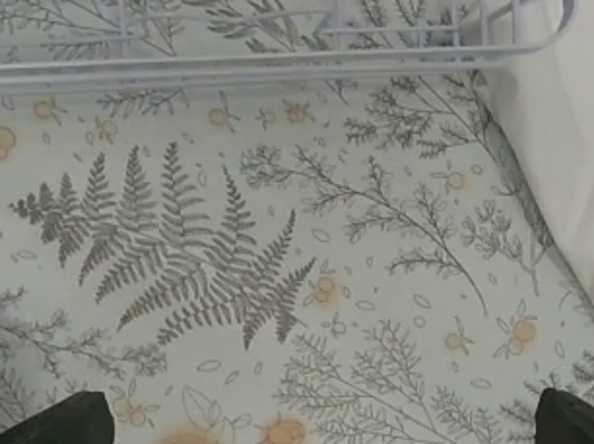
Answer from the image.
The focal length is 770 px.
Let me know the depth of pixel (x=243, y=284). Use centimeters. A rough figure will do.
41 cm.
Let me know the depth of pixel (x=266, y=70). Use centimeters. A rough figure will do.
42 cm.
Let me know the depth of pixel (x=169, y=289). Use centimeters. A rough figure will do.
40 cm.
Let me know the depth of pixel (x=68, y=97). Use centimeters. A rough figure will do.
41 cm.
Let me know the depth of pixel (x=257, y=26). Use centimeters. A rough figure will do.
42 cm.
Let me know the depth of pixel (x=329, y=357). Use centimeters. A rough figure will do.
41 cm.
